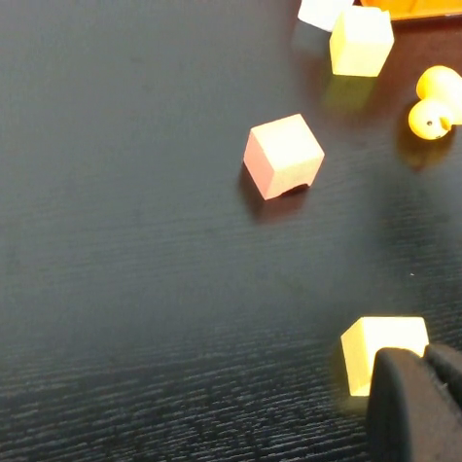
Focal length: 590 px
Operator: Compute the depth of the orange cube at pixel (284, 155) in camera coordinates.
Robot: 388 mm.
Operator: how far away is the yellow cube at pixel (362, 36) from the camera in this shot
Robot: 453 mm.
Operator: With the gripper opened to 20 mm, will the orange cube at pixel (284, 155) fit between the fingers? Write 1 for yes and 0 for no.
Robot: 0
